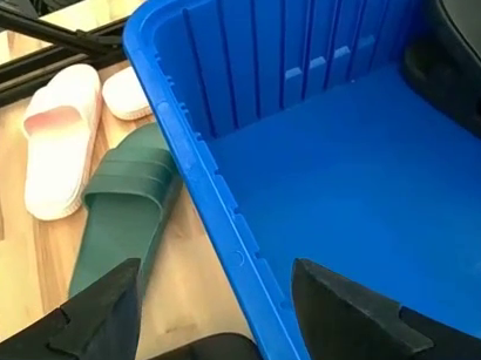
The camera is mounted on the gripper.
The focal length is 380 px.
Relative to the gripper, the bin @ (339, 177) is on the right.
The gripper's remaining advance to be level with the bin is 33.5 centimeters.
